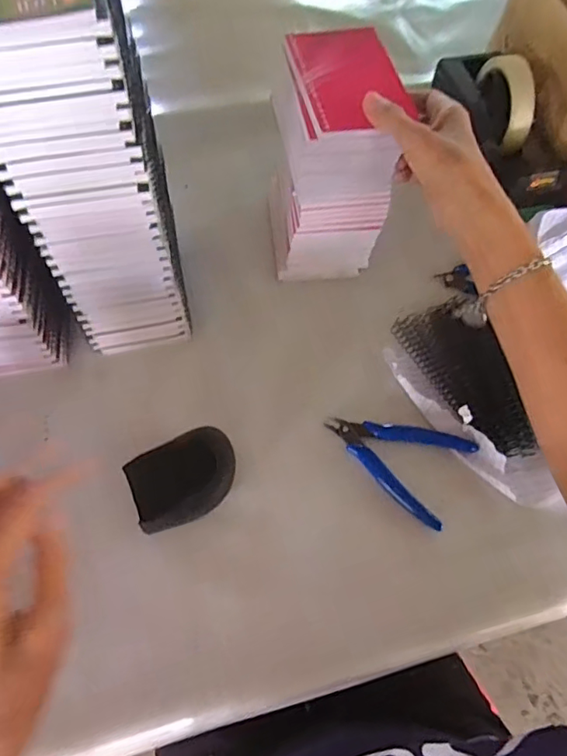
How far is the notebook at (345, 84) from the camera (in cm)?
43.0
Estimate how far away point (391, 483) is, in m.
0.454
